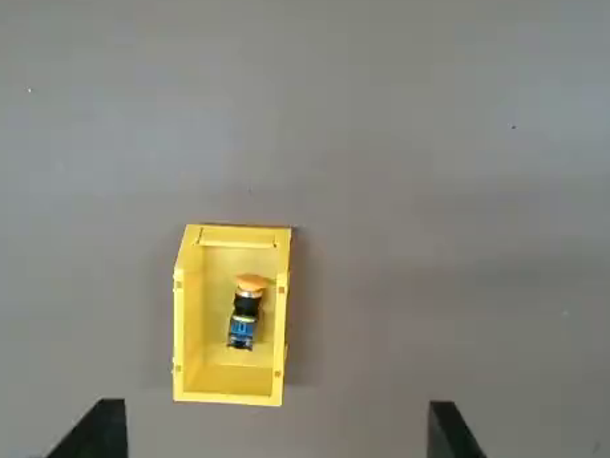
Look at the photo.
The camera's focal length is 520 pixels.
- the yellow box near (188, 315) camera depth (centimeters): 54
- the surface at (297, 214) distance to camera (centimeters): 58
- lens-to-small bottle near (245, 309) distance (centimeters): 56
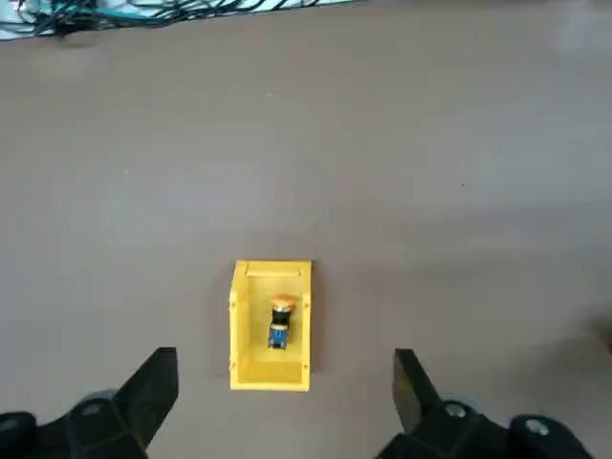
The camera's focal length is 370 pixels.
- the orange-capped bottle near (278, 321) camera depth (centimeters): 57
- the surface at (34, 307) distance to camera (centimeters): 61
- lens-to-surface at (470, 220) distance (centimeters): 58
